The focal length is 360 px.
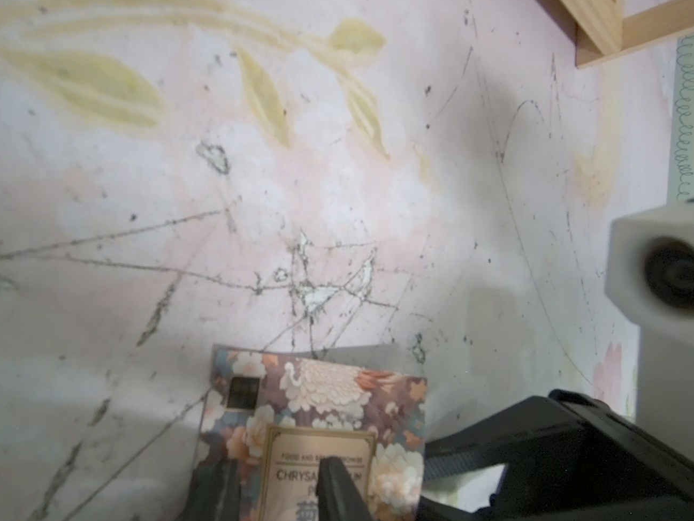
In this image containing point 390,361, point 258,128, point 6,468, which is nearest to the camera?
point 6,468

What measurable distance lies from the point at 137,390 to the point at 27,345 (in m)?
0.024

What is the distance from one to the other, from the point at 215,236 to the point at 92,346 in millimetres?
37

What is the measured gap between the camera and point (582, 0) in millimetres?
223

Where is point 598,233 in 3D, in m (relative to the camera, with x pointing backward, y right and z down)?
(-0.347, 0.203, -0.020)

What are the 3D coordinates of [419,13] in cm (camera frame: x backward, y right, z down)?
(-15.5, 2.7, -9.1)

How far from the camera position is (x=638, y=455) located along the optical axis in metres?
0.131

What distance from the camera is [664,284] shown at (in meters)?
0.125

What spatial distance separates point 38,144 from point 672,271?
165mm

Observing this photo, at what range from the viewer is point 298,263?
4.31 inches

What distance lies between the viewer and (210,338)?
88 mm

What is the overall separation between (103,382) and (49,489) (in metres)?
0.022

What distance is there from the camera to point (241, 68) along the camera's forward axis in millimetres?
95

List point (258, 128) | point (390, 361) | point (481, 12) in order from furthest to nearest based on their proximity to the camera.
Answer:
point (481, 12), point (390, 361), point (258, 128)

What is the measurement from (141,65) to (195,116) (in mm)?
15

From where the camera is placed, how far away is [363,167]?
131 mm

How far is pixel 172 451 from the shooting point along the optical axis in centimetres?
8.0

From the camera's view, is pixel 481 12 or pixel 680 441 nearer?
pixel 680 441

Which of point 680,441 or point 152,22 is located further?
point 680,441

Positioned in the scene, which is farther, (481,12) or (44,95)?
(481,12)

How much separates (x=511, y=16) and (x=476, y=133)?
0.238ft

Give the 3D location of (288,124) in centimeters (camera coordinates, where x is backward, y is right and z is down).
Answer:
(-10.7, -1.8, -3.8)

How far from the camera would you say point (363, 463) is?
0.376ft
